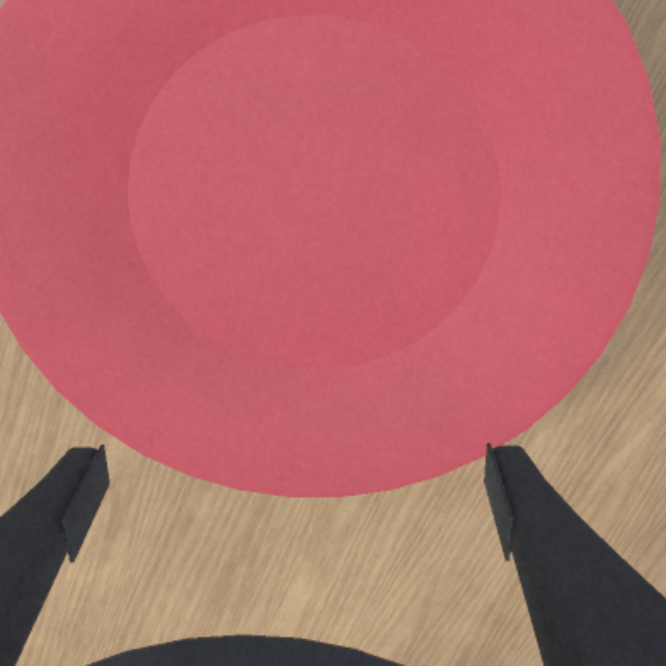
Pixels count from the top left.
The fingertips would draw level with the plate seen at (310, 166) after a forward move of 12 cm.
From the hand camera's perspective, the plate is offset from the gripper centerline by 3 cm up.
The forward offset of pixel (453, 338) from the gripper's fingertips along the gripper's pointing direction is 12 cm.
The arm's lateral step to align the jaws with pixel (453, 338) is 5 cm to the right.
